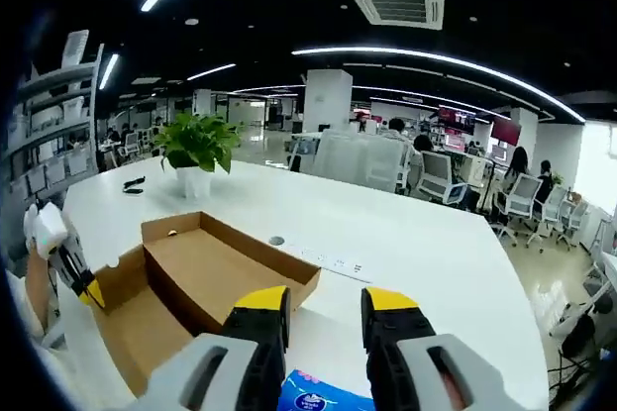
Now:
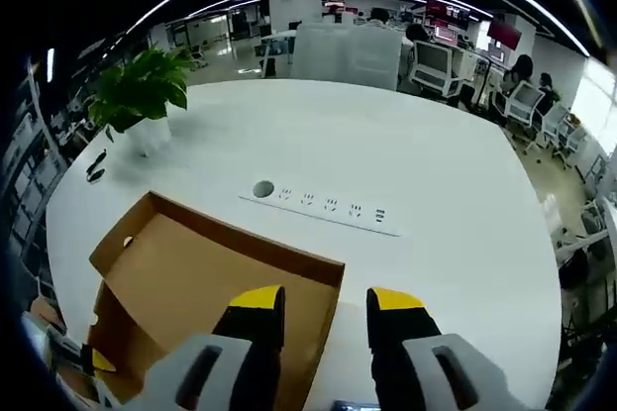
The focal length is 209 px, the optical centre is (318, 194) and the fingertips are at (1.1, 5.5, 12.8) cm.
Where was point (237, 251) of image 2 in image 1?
[258, 261]
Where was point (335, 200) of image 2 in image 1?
[326, 255]
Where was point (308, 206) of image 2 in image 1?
[306, 256]
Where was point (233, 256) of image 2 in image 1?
[254, 265]
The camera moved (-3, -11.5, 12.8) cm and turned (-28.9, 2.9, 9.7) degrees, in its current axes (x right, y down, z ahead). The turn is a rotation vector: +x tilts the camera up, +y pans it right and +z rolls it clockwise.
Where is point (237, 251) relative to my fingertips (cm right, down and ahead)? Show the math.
Same point in image 1: (258, 261)
Lens distortion: small
Corrected for the turn = (258, 261) rotated by (28.9, -2.9, -9.7) degrees = (252, 163)
Shift in y = 163 − 251 = -88 px
Pixels from centre = 163 − 194 = -31 px
Depth = (focal length × move down − pixels from centre × move ahead) / shift = (209 × (-11.5) − (-31) × 12.8) / (-88) = (-2403.5 − (-396.8)) / (-88) = -2006.7 / (-88) = 22.8 cm
Right of the camera ≈ -9.6 cm
Down from the camera ≈ 6.7 cm
Offset = (right, down, depth) − fingertips = (-9.6, 6.7, 22.8) − (1.1, 5.5, 12.8) = (-10.7, 1.2, 10.0) cm
Would the fingertips close on that exact spot? no
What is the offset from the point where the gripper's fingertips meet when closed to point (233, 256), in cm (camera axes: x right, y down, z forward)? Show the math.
Same point in image 1: (254, 265)
Lens distortion: small
Corrected for the turn = (254, 265) rotated by (28.9, -2.9, -9.7) degrees = (249, 168)
Shift in y = 168 − 256 = -88 px
Pixels from centre = 168 − 194 = -26 px
Depth = (focal length × move down − pixels from centre × move ahead) / shift = (209 × (-11.5) − (-26) × 12.8) / (-88) = (-2403.5 − (-332.8)) / (-88) = -2070.7 / (-88) = 23.5 cm
Right of the camera ≈ -10.5 cm
Down from the camera ≈ 7.8 cm
Offset = (right, down, depth) − fingertips = (-10.5, 7.8, 23.5) − (1.1, 5.5, 12.8) = (-11.6, 2.3, 10.7) cm
Would the fingertips close on that exact spot? no
